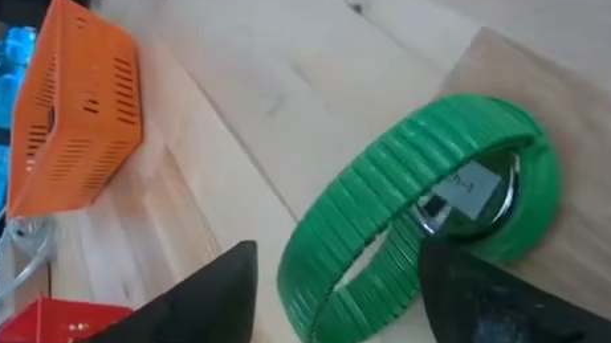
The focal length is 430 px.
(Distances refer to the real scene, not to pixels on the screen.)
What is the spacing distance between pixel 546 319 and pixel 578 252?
39 mm

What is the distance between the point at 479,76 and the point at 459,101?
2.9cm

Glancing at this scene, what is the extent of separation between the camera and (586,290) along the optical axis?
92 millimetres

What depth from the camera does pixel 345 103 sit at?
0.154 m

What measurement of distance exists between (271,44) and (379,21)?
0.062 m

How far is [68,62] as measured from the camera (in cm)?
25.9

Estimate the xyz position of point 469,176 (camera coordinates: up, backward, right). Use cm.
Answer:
(-0.1, -10.8, 4.1)

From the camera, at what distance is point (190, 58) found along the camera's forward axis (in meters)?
0.253

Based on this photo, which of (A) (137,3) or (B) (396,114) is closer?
(B) (396,114)

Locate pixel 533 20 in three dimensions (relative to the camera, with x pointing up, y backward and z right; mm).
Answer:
(38, -108, 57)

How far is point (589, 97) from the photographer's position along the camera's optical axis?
9.7 cm

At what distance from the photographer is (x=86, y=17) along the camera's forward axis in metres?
0.283

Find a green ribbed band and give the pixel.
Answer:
[407, 225]

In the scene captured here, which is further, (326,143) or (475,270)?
(326,143)

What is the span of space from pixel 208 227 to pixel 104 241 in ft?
0.527

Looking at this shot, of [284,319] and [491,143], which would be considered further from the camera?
[284,319]

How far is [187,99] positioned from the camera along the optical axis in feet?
0.818

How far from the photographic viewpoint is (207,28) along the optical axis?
24.2cm
